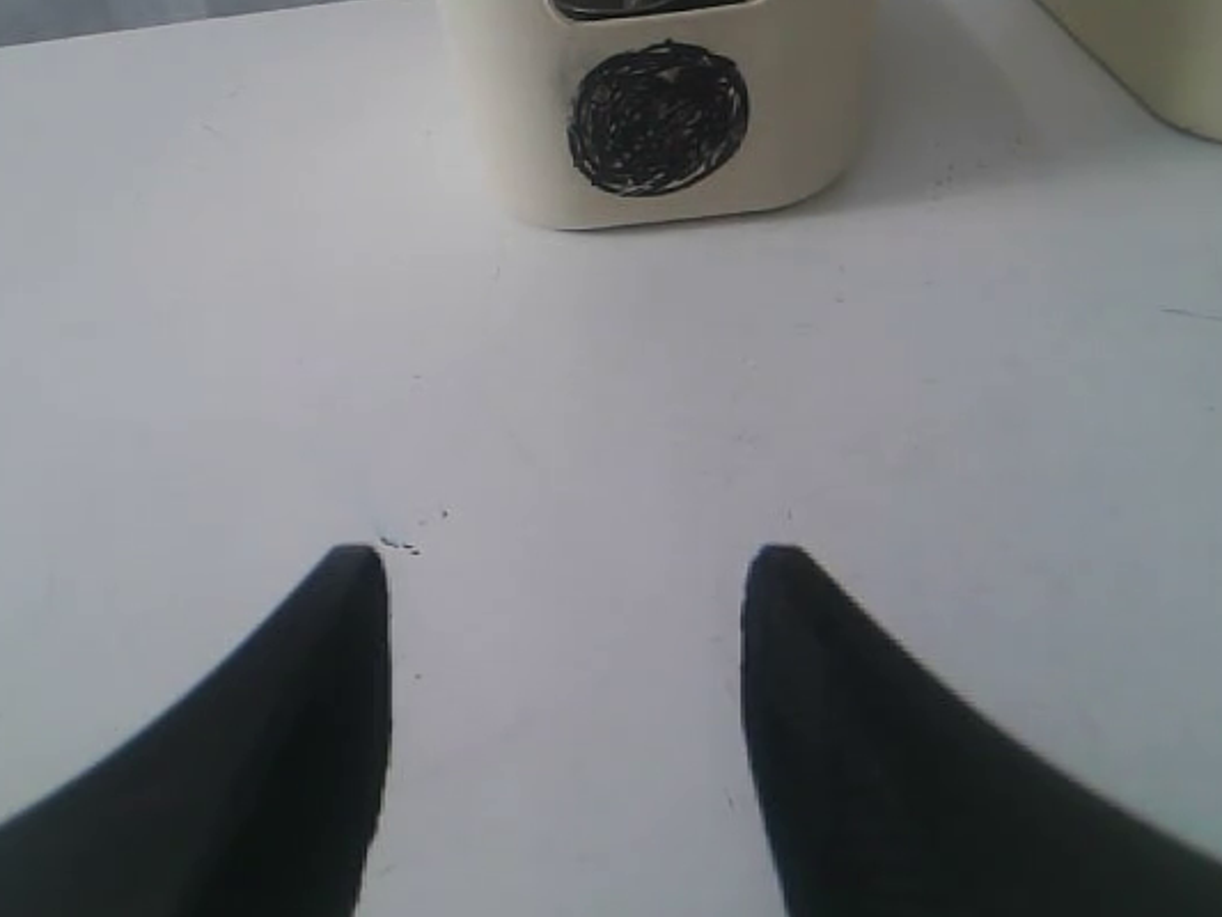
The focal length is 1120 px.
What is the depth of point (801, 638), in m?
0.110
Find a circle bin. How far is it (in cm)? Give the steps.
Pixel: (833, 56)
Edges: (448, 28), (872, 28)
Span in the image = 872 - 448 = 424 px
Actual span ≈ 15.5 cm
Distance from the camera = focal length × actual span / span in the image = 1120 × 15.5 / 424 = 40.9 cm
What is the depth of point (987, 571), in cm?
30.1
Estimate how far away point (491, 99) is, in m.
0.417
